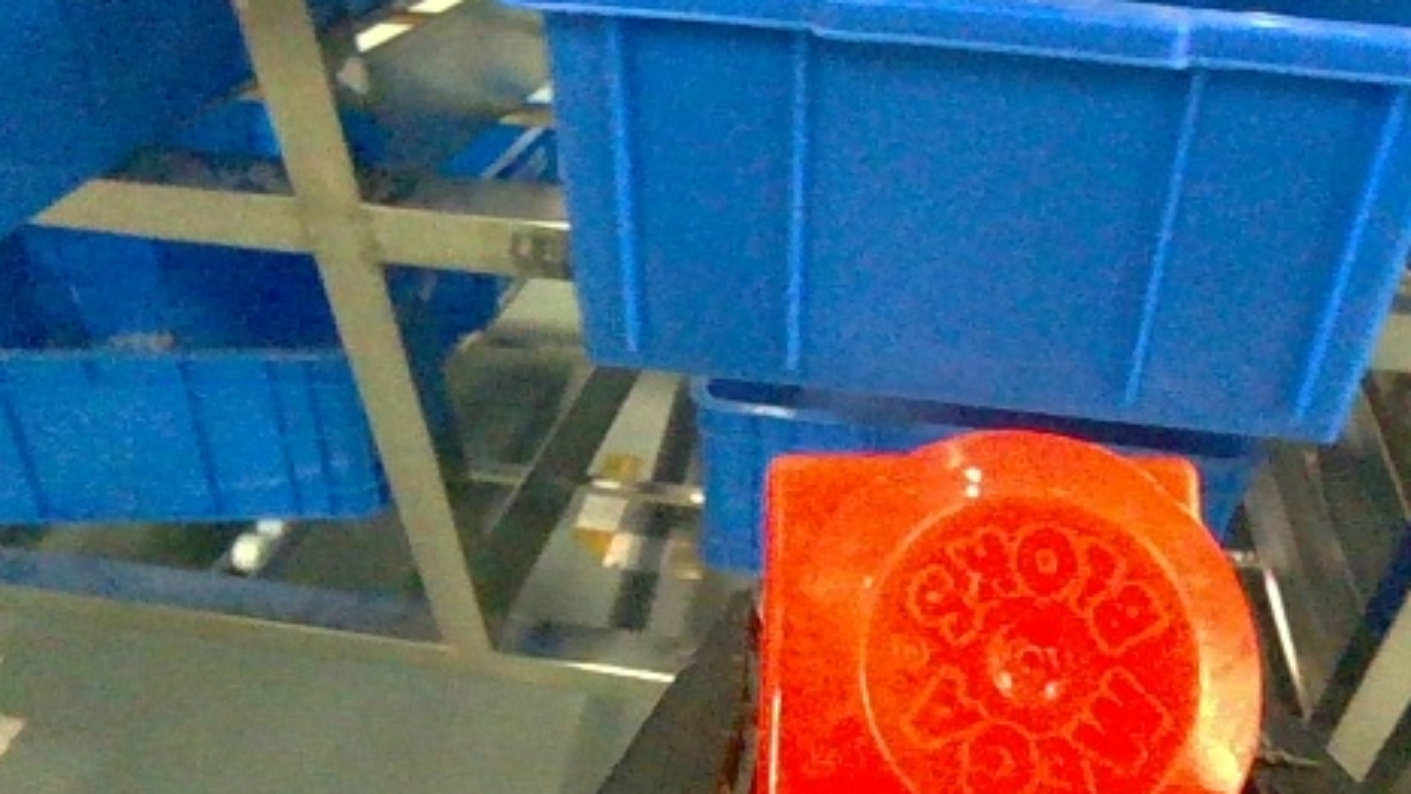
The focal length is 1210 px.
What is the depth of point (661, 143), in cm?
45.2
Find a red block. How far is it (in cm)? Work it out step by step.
Position in the image: (991, 671)
Endpoints: (759, 674), (1261, 686)
Span in pixels = √((1261 - 759)² + (686 - 674)²) = 502 px
True span ≈ 3.1 cm
Distance from the camera = focal length · true span / span in pixels = 1210 · 3.1 / 502 = 7.5 cm
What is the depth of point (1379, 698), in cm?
84.9
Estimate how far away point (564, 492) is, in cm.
112.7
